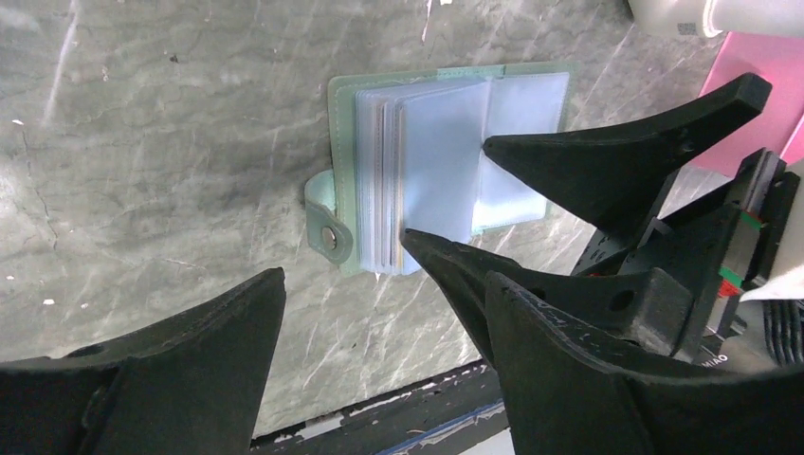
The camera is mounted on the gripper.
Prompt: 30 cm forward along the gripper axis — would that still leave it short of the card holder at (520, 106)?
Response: No

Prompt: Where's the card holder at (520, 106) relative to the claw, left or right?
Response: I'd say right.

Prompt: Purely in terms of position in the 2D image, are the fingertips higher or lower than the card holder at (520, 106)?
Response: The fingertips are lower in the 2D image.

